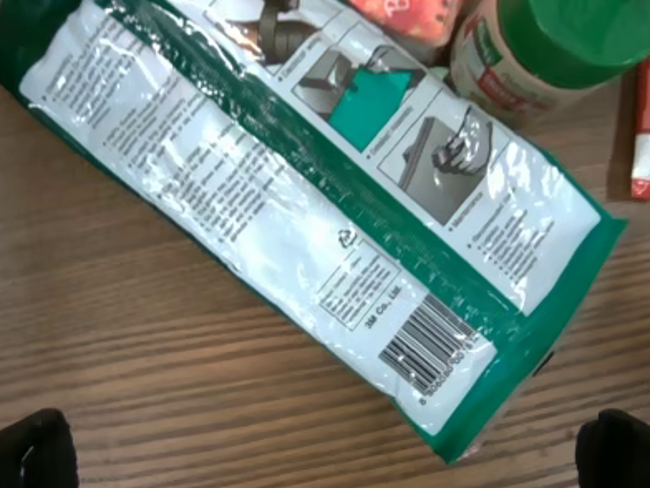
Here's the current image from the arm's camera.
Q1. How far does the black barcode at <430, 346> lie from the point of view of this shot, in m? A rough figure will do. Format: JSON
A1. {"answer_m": 0.24}

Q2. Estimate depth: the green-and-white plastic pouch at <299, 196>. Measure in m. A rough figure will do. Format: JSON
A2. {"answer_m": 0.23}

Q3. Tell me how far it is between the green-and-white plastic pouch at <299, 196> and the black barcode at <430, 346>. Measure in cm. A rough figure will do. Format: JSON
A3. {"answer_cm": 9}

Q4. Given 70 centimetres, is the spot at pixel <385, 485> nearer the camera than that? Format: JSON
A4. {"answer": true}

